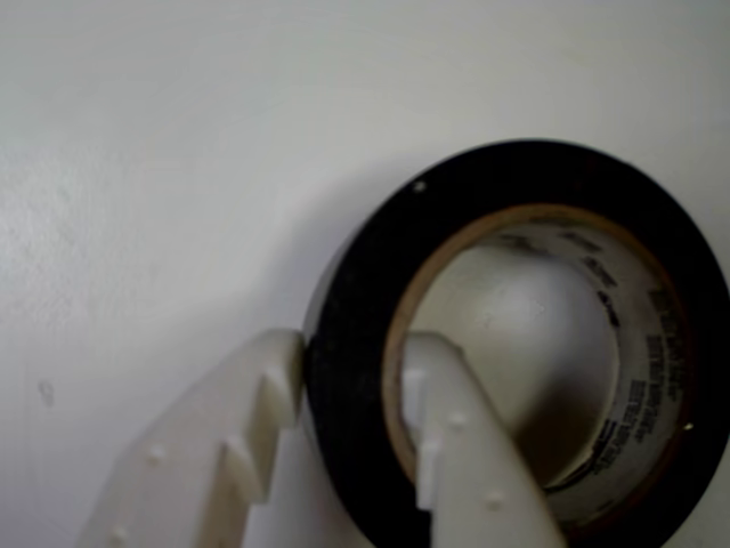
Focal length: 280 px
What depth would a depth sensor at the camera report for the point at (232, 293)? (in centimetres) 14
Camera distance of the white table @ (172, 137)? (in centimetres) 14
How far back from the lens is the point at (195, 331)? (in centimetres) 13
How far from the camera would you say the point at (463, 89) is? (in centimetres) 15
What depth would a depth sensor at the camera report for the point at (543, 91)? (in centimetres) 15
